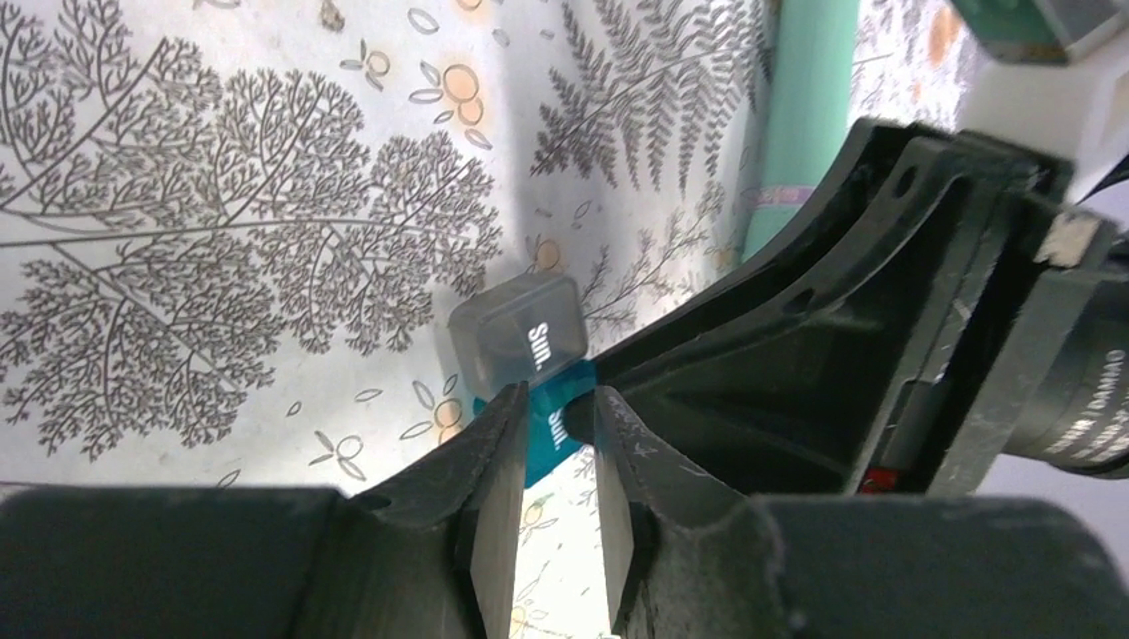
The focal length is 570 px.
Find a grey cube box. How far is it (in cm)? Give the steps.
Pixel: (519, 336)
Edge pixels: (456, 349), (582, 316)
Apparent size = sqrt((582 - 456)^2 + (349 - 316)^2) = 130 px
Actual size ≈ 3.9 cm
Distance from the camera = focal length * actual size / apparent size = 570 * 3.9 / 130 = 17.1 cm
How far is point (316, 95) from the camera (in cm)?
13.4
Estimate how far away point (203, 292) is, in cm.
12.5
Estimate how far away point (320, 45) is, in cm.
13.3
